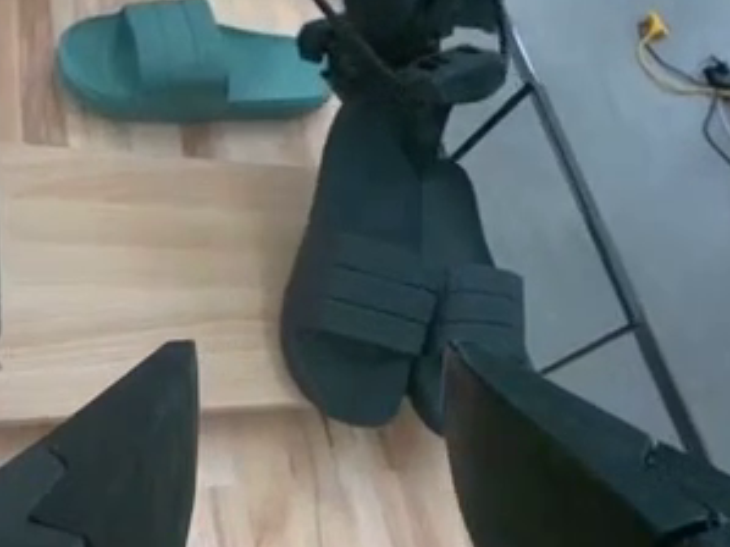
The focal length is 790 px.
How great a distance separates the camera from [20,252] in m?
0.48

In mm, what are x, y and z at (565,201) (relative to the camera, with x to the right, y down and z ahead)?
(561, -211, 2377)

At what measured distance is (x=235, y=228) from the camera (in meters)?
0.58

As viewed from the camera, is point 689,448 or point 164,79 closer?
point 164,79

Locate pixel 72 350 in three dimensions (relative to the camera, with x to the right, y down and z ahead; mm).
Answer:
(-182, 48, 474)

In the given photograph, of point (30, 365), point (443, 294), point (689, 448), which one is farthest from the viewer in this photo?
point (689, 448)

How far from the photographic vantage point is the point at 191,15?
25.43 inches

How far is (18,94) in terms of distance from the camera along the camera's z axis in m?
0.59

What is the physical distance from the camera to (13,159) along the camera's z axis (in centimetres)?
51.2

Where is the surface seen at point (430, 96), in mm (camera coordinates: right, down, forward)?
(39, -109, 495)

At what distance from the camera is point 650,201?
8.524ft

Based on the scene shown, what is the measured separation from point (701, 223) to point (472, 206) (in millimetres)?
2233

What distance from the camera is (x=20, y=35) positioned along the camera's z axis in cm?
61.8

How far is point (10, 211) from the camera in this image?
494 millimetres

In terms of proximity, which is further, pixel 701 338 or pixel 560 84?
pixel 560 84

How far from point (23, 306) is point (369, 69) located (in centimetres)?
28.7

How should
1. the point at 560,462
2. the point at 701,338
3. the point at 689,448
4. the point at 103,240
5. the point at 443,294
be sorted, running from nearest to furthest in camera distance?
the point at 560,462 → the point at 103,240 → the point at 443,294 → the point at 689,448 → the point at 701,338

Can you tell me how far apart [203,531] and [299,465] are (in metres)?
0.09

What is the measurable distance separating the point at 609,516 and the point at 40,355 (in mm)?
449

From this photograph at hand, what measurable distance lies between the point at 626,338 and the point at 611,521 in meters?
2.24

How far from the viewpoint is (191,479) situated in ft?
0.32
